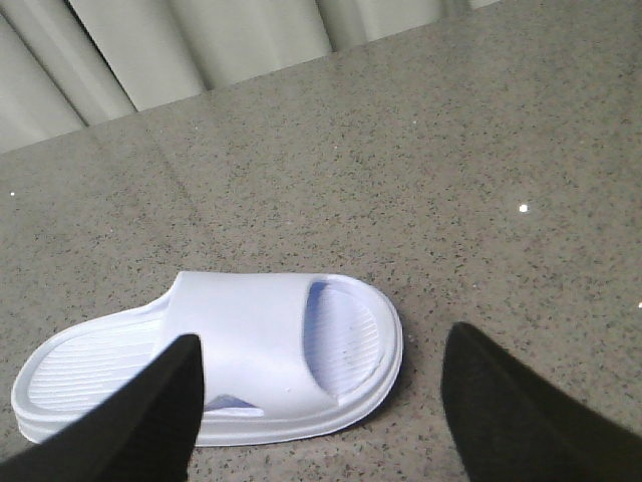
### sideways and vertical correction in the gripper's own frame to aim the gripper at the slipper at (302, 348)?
left by 10 mm and down by 71 mm

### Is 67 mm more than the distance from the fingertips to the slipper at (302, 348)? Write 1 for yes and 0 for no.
0

